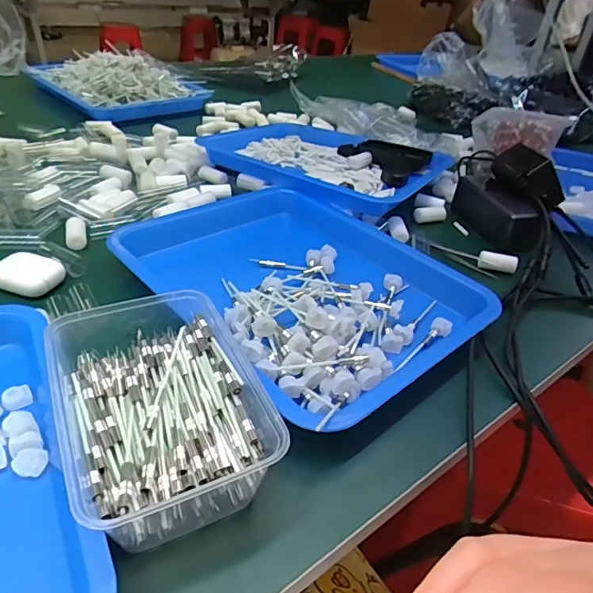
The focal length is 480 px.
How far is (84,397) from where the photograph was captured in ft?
1.04

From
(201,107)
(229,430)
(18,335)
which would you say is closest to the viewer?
(229,430)

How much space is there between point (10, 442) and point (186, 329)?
13.0 centimetres

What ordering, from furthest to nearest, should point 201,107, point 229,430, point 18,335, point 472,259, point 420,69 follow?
point 420,69 → point 201,107 → point 472,259 → point 18,335 → point 229,430

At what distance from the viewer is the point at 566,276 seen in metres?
0.53

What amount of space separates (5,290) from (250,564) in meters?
0.33

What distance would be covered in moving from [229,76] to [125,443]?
3.592ft

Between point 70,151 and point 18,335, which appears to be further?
point 70,151

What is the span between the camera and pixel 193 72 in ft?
3.88

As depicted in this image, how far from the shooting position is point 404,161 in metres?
0.74

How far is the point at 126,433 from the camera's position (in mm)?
302

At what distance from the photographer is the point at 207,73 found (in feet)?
3.92

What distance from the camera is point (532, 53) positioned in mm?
1423

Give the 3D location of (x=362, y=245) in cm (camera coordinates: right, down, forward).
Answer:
(7.8, -6.1, 56.8)

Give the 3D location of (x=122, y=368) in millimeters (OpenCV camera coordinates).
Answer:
(-122, 50, 338)

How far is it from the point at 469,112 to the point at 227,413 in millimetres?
957

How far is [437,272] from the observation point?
1.636ft

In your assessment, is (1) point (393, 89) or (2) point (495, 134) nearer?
(2) point (495, 134)

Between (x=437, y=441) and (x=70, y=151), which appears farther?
(x=70, y=151)

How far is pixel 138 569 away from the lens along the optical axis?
0.28m

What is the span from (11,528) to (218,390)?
0.450ft

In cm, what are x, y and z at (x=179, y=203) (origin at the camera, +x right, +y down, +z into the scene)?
(-14.4, -11.5, 59.5)

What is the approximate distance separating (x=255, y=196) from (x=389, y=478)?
15.39 inches
